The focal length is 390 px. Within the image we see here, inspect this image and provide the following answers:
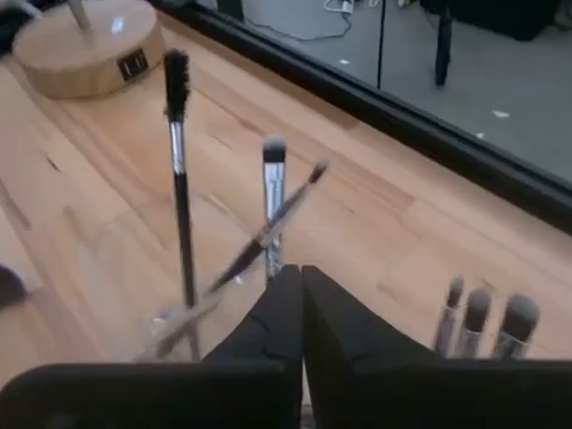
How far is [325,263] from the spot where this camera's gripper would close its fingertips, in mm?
128

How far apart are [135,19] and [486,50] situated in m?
1.934

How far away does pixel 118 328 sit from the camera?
21.2 centimetres

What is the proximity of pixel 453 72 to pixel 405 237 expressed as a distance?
1.787 meters

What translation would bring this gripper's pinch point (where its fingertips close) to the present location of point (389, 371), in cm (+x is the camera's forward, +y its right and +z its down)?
(-5.7, 1.0, 0.2)

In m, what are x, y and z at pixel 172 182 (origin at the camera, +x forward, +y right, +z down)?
(0.280, -0.084, -0.023)

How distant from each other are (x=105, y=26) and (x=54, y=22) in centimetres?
6.1

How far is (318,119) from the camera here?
0.317 metres

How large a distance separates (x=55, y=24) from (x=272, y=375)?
17.81 inches

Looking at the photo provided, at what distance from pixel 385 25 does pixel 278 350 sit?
2.278 m

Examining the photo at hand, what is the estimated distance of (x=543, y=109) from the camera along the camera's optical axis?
5.210 feet

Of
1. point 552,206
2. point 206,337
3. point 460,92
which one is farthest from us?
point 460,92

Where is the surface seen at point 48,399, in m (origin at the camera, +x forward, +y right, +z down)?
(0.034, -0.022, 0.017)

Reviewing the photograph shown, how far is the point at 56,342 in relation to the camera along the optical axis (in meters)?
0.207

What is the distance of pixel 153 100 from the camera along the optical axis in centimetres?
34.0

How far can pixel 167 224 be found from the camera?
256 millimetres

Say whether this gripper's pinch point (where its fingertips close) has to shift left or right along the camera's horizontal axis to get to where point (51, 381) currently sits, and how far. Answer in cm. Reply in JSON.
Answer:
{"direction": "left", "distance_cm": 2.5}

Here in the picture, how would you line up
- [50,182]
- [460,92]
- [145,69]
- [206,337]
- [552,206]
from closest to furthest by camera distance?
[206,337] < [552,206] < [50,182] < [145,69] < [460,92]

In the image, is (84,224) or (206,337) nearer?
(206,337)

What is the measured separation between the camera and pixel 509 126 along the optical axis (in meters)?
1.534

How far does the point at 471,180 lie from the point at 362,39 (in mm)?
1920

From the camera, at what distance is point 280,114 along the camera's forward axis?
0.323 metres

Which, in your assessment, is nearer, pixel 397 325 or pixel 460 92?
pixel 397 325

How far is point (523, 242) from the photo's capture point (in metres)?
0.242

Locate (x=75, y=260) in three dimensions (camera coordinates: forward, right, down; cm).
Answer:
(24.0, -13.5, 2.9)

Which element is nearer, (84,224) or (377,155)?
(84,224)

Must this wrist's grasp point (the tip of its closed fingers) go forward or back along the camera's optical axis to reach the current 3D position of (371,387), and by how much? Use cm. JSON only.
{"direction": "back", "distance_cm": 5.4}
